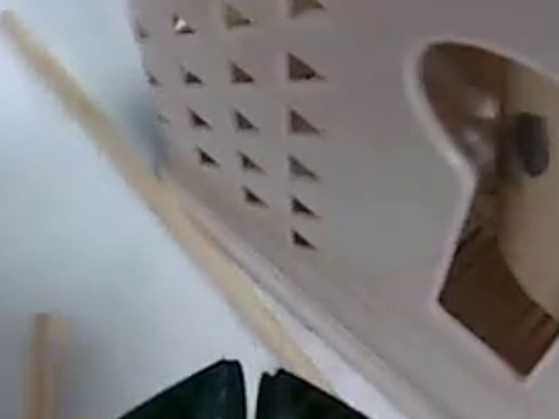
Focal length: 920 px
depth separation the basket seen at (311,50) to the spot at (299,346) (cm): 8.5
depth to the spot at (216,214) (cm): 23.3
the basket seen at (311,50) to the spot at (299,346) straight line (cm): 10.3
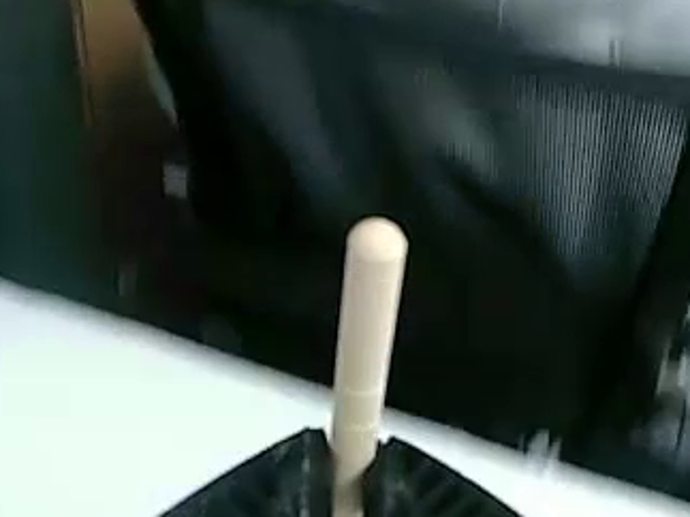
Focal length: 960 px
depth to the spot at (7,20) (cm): 111.9
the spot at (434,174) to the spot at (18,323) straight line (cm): 29.5
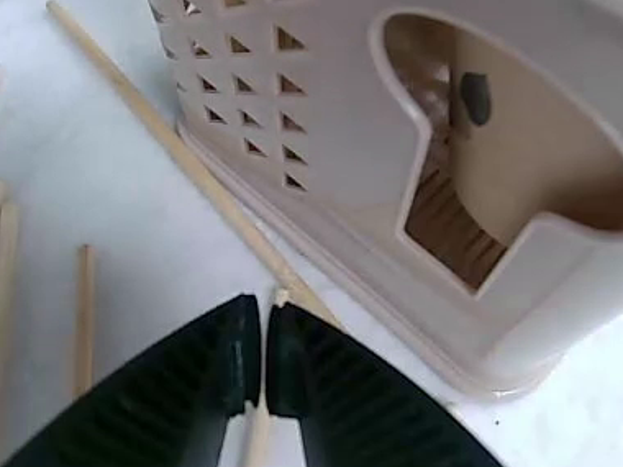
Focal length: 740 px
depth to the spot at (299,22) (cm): 13.3
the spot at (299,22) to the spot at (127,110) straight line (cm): 13.3
